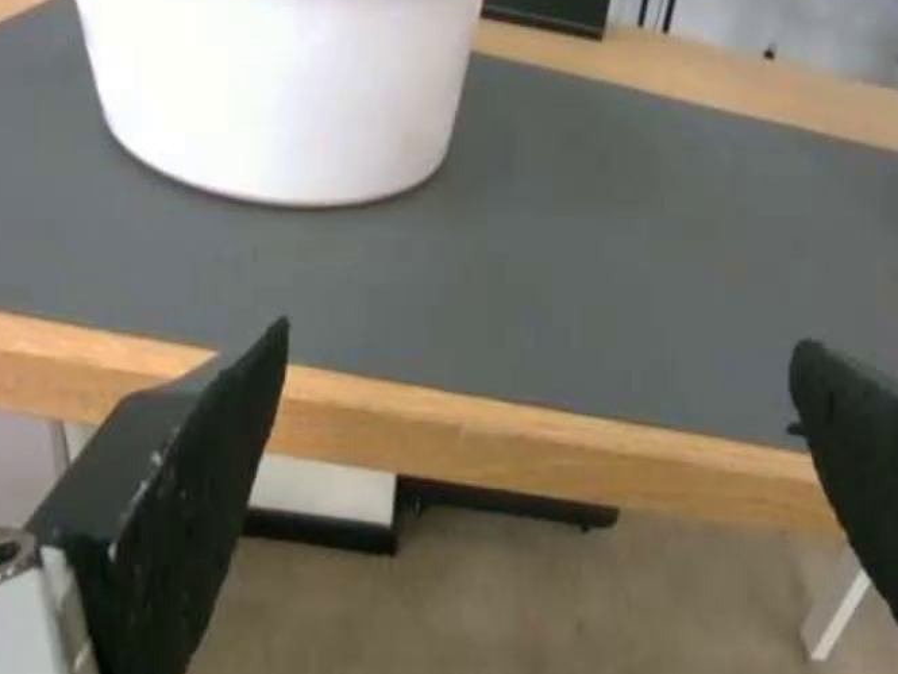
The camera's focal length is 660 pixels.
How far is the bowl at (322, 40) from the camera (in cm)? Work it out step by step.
True size ≈ 18.1 cm
Opposite edges: (84, 40), (473, 40)
Apparent size = 473 - 84 = 389 px
Depth = focal length * true size / apparent size = 660 * 18.1 / 389 = 30.7 cm
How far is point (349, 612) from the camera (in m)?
1.094
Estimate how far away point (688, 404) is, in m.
0.279
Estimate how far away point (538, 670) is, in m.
1.085
